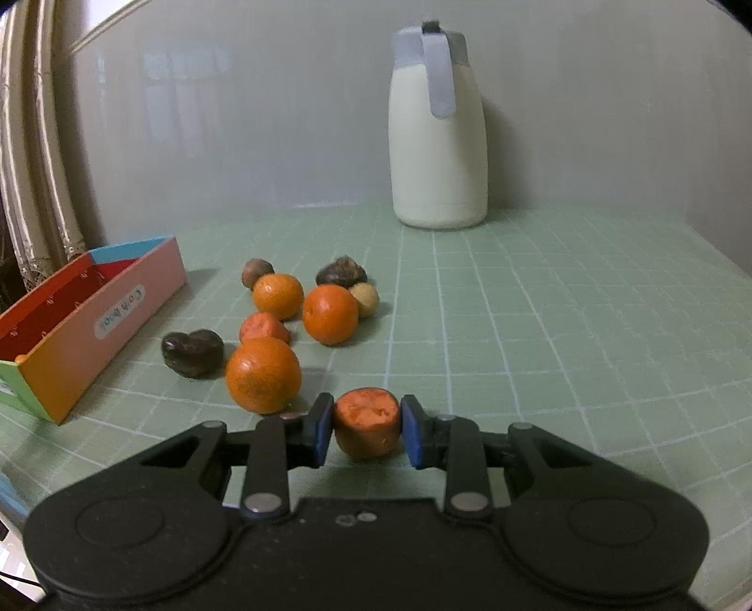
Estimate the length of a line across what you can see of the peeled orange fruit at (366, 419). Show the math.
Actual size ≈ 3.0 cm
Endpoints: (364, 387), (370, 459)
Size in the image = √((370 − 364)² + (459 − 387)²) = 72 px
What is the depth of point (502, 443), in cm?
8.7
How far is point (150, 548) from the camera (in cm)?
3.8
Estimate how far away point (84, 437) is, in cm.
16.6
